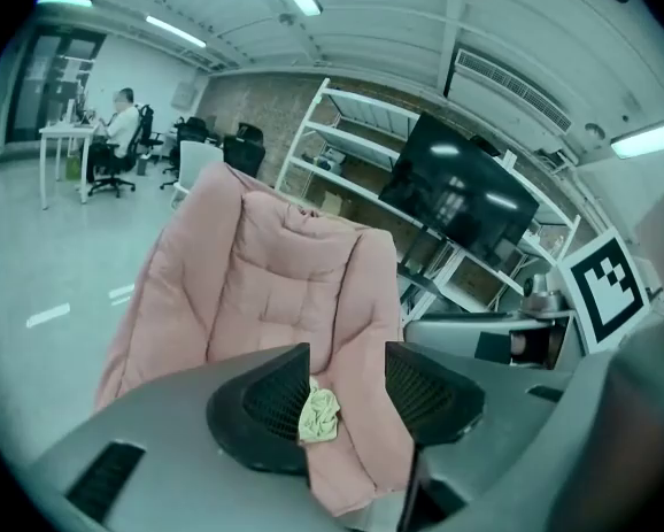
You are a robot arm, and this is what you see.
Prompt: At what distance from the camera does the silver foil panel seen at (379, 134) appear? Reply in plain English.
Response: This photo doesn't show any silver foil panel.

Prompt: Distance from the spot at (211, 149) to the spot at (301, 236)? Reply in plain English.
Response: The actual distance between the spot at (301, 236) and the spot at (211, 149) is close to 60.3 in.

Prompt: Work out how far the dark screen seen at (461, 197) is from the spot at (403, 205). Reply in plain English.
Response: Measured in 3D, the distance from the dark screen seen at (461, 197) to the spot at (403, 205) is 17.1 in.

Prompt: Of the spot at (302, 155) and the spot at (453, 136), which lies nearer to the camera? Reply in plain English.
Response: Of the spot at (302, 155) and the spot at (453, 136), the one in front from the camera's view is the spot at (453, 136).

